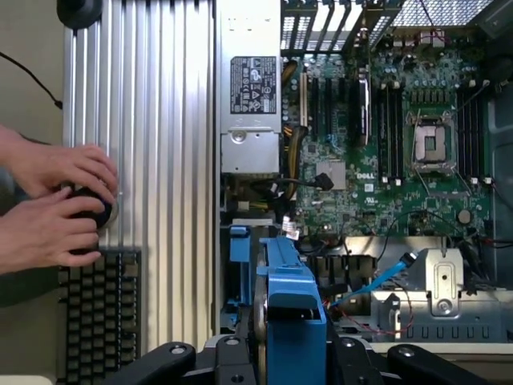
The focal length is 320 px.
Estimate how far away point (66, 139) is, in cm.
52.1
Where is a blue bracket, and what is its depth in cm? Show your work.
Position in the image: (296, 341)
Endpoints: (268, 313), (323, 308)
Size in the image = √((323 − 268)² + (313 − 308)²) = 55 px
Physical size ≈ 1.8 cm
Depth = focal length × physical size / size in the image = 320 × 1.8 / 55 = 10.5 cm
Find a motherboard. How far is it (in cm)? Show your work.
Position in the image: (409, 176)
Endpoints: (381, 49), (391, 234)
Size in the image = √((391 − 381)² + (234 − 49)²) = 185 px
Physical size ≈ 29.0 cm
Depth = focal length × physical size / size in the image = 320 × 29.0 / 185 = 50.2 cm
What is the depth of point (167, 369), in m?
0.086
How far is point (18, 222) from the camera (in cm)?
40.7
